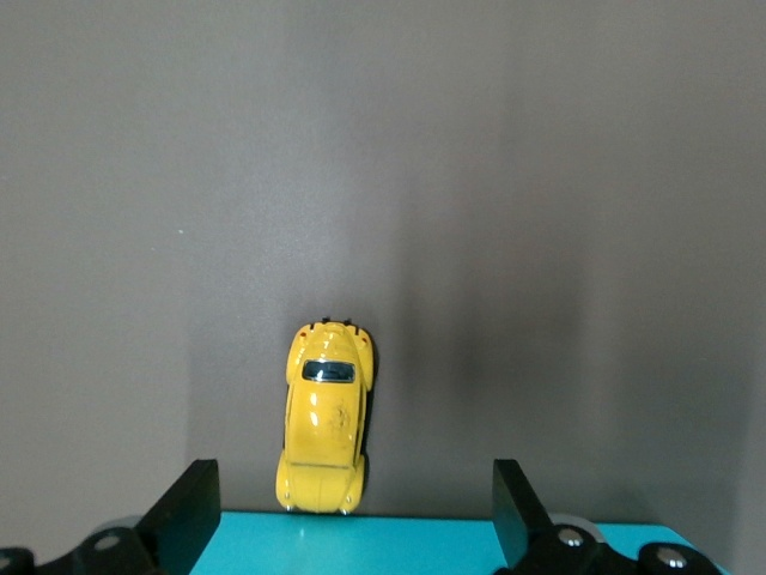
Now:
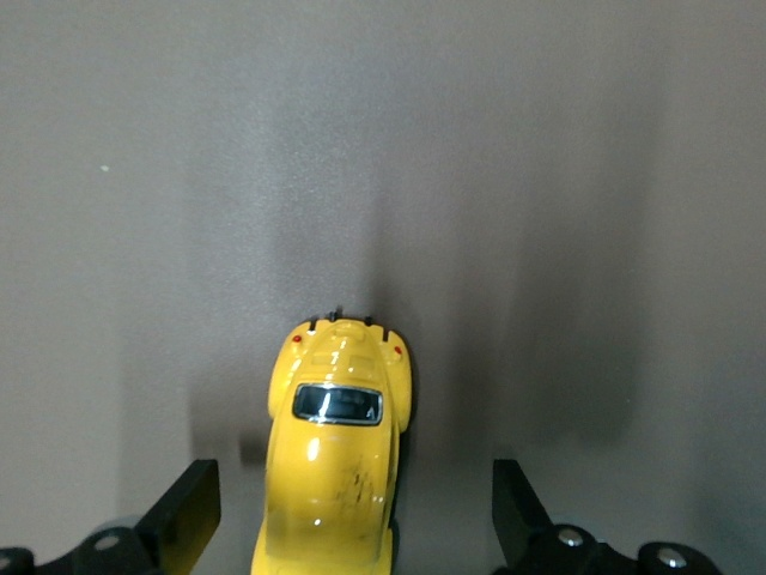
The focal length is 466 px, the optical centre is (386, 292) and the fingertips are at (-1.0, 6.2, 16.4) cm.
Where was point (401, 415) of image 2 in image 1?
[367, 379]
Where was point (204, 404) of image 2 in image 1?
[244, 377]
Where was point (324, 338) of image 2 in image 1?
[319, 333]
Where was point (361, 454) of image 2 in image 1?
[342, 399]
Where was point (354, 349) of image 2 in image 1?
[338, 339]
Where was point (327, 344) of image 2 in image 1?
[321, 337]
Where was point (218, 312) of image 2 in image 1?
[251, 319]
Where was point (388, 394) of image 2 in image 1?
[358, 366]
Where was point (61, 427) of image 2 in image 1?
[150, 396]
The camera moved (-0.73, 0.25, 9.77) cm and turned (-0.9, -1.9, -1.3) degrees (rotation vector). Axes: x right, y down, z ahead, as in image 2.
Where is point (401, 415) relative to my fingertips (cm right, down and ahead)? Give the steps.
Same point in image 1: (367, 379)
Lens distortion: small
Without the rotation = (367, 379) rotated by (0.9, 1.9, 1.3) degrees = (381, 371)
Shift in y = 371 - 415 = -44 px
Pixels from centre = 371 - 292 = 79 px
Depth = (focal length * move down - pixels from centre * move ahead) / shift = (466 * 0.25 - 79 * 9.77) / (-44) = (116.5 - 771.83) / (-44) = -655.33 / (-44) = 14.9 cm
Right of the camera = (x - centre x) * depth / focal length = (401 - 386) * 14.9 / 466 = 0.5 cm
Down from the camera = (y - centre y) * depth / focal length = (415 - 292) * 14.9 / 466 = 3.9 cm
From the fingertips = (right, down, depth) - fingertips = (0.5, 3.9, 14.9) - (-1.0, 6.2, 16.4) = (1.5, -2.3, -1.5) cm
Between the fingers? no
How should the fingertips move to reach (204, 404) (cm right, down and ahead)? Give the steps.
Same point in image 1: (244, 377)
Lens distortion: small
Without the rotation = (244, 377) rotated by (0.9, 1.9, 1.3) degrees = (259, 366)
Shift in x = 259 - 204 = 55 px
Pixels from centre = 259 - 386 = -127 px
Depth = (focal length * move right - pixels from centre * move ahead) / shift = (466 * (-0.73) - (-127) * 9.77) / 55 = (-340.18 - (-1240.79)) / 55 = 900.61 / 55 = 16.4 cm
Right of the camera = (x - centre x) * depth / focal length = (204 - 386) * 16.4 / 466 = -6.4 cm
Down from the camera = (y - centre y) * depth / focal length = (404 - 292) * 16.4 / 466 = 3.9 cm
From the fingertips = (right, down, depth) - fingertips = (-6.4, 3.9, 16.4) - (-1.0, 6.2, 16.4) = (-5.4, -2.3, 0.0) cm
Between the fingers? no
